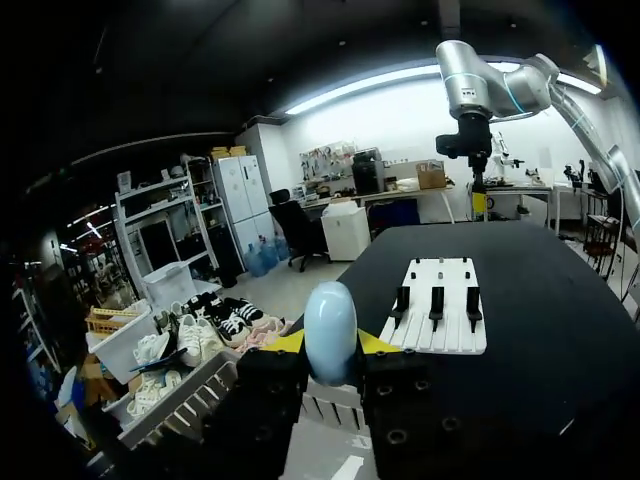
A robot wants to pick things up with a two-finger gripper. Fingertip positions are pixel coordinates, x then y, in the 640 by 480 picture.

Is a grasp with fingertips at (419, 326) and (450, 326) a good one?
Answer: Yes

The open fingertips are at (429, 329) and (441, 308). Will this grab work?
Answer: No

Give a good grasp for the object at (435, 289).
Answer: [[423, 311], [449, 312]]

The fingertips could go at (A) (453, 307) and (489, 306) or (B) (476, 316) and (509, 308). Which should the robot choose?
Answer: A

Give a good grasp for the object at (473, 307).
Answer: [[459, 313], [484, 313]]

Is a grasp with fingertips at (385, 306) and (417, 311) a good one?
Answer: Yes

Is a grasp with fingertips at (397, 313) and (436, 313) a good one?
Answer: No

